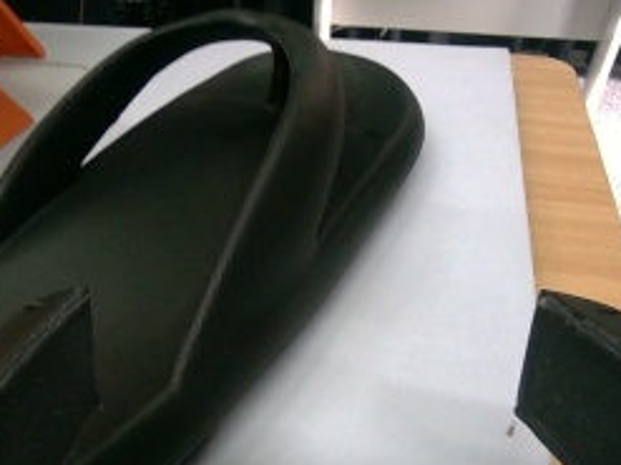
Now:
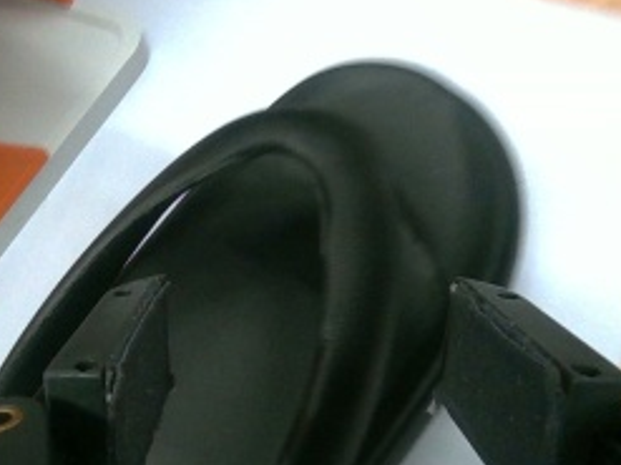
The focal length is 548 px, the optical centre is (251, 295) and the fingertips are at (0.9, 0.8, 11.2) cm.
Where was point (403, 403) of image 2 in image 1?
[356, 177]
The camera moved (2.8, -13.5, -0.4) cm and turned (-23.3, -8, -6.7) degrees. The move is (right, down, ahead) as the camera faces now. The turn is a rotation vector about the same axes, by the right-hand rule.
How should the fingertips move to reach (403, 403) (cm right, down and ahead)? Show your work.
Match in image 1: (356, 177)
Lens distortion: small
Corrected for the turn = (356, 177) rotated by (23.3, 8, 6.7) degrees = (501, -84)
Parallax in y = -84 - 403 = -487 px
Pixels from centre = -84 - 295 = -379 px
Depth = (focal length * move down - pixels from centre * move ahead) / parallax = (548 * (-13.5) - (-379) * (-0.4)) / (-487) = (-7398 - 151.6) / (-487) = -7549.6 / (-487) = 15.5 cm
Right of the camera = (x - centre x) * depth / focal length = (403 - 251) * 15.5 / 548 = 4.3 cm
Down from the camera = (y - centre y) * depth / focal length = (403 - 295) * 15.5 / 548 = 3.1 cm
Offset = (right, down, depth) - fingertips = (4.3, 3.1, 15.5) - (0.9, 0.8, 11.2) = (3.4, 2.3, 4.3) cm
Between the fingers? no
